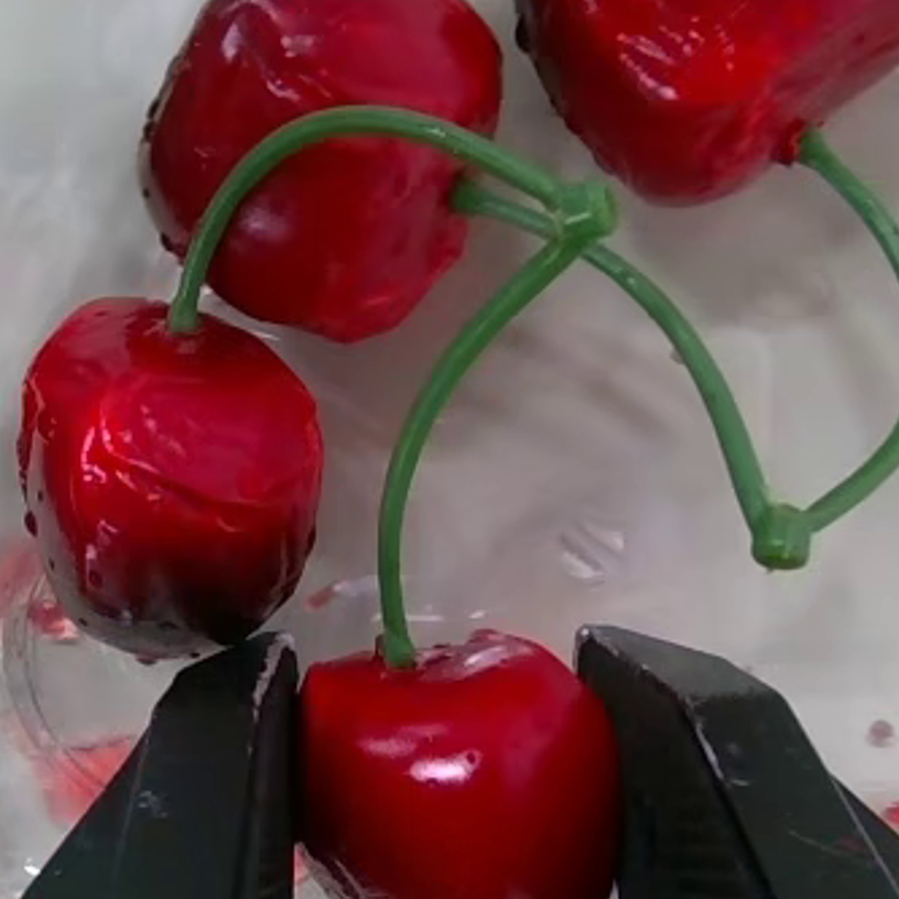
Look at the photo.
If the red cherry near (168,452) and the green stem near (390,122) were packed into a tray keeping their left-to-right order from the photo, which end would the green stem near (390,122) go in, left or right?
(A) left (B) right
B
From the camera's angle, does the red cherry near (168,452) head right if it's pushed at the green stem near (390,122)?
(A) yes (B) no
A
